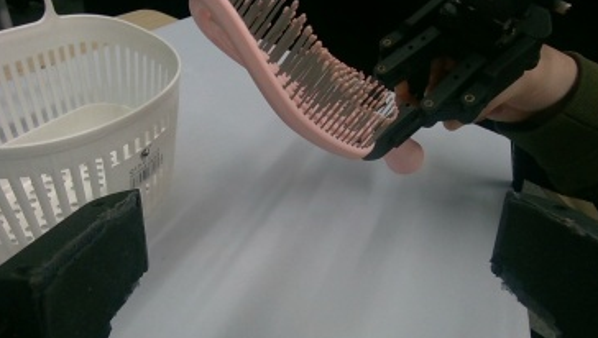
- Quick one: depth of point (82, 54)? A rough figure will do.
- I'd say 26cm.
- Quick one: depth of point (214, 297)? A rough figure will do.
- I'd say 22cm.
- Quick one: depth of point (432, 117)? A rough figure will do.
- I'd say 22cm.
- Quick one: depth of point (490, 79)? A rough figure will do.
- I'd say 21cm.
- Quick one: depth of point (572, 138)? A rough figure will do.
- I'd say 28cm.
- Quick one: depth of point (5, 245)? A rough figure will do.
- I'd say 18cm.
